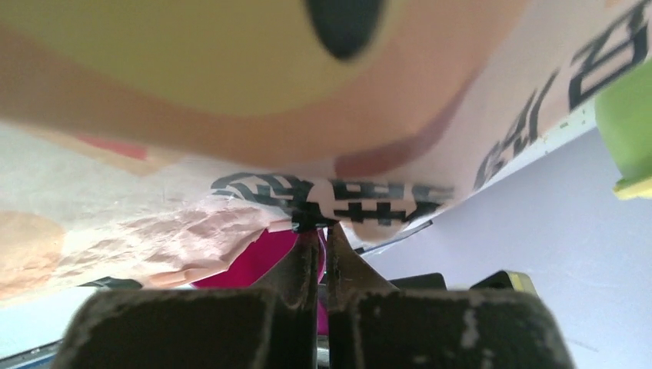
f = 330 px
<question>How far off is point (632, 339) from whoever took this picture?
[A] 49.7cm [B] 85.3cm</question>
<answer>[A]</answer>
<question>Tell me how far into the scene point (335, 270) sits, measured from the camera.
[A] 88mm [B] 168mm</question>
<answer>[A]</answer>
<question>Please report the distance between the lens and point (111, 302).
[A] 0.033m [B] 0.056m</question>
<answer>[A]</answer>
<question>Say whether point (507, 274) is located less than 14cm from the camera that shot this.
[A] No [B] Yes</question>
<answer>[A]</answer>
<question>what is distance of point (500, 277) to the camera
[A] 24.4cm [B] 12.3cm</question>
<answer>[A]</answer>
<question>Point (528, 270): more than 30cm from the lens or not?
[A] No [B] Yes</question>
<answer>[B]</answer>
